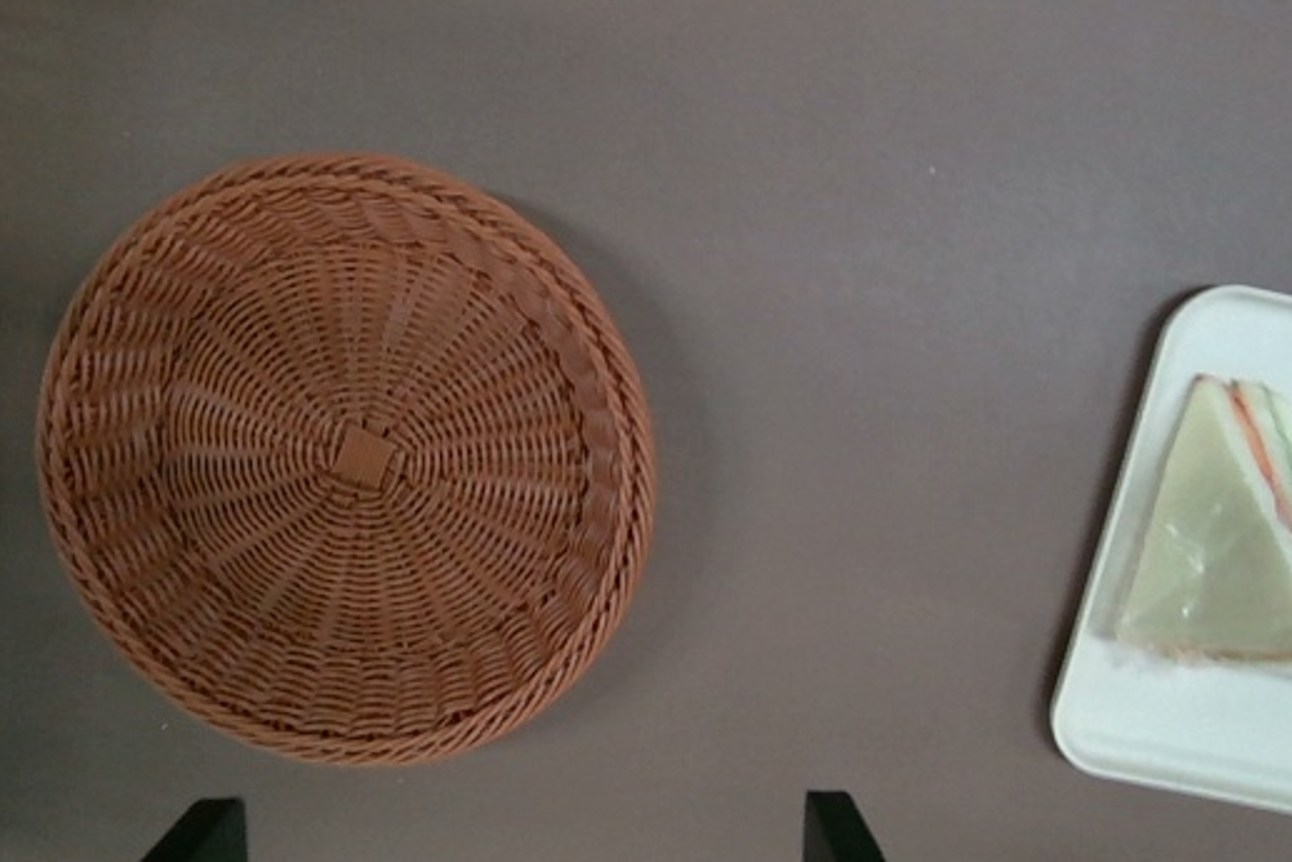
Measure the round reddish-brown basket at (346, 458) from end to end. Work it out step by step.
Physical size ≈ 28.9 cm
Endpoints: (38, 459), (650, 459)
Size in pixels = 650 − 38 = 612 px
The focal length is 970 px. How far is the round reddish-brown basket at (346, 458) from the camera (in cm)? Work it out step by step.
Distance from the camera = focal length × physical size ÷ size in pixels = 970 × 28.9 ÷ 612 = 45.8 cm
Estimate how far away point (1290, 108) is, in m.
0.47
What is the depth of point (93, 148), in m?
0.48
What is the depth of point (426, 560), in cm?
50.1
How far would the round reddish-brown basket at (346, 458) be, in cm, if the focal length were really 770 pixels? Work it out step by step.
Distance from the camera = focal length × physical size ÷ size in pixels = 770 × 28.9 ÷ 612 = 36.4 cm
